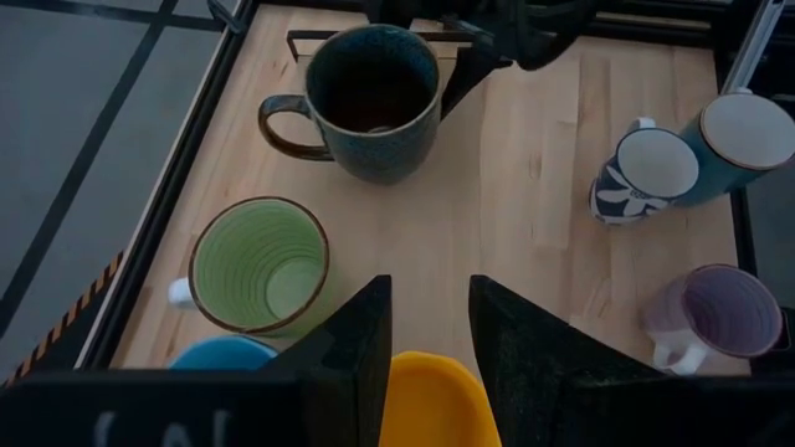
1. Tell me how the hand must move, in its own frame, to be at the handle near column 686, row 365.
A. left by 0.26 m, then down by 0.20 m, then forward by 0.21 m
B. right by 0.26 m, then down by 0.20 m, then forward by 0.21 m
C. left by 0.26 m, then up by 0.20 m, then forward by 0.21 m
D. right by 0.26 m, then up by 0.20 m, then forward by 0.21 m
B.
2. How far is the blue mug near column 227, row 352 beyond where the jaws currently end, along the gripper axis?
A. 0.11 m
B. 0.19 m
A.
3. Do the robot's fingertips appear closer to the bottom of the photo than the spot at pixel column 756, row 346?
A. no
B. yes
A.
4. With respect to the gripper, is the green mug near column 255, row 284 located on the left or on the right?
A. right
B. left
B.
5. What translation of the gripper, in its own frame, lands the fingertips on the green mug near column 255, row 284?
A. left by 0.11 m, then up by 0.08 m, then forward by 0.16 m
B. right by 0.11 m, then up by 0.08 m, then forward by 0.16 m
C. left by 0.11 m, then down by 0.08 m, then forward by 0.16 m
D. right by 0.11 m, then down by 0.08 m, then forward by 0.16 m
C.
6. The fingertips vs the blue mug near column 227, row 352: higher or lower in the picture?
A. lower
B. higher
B.
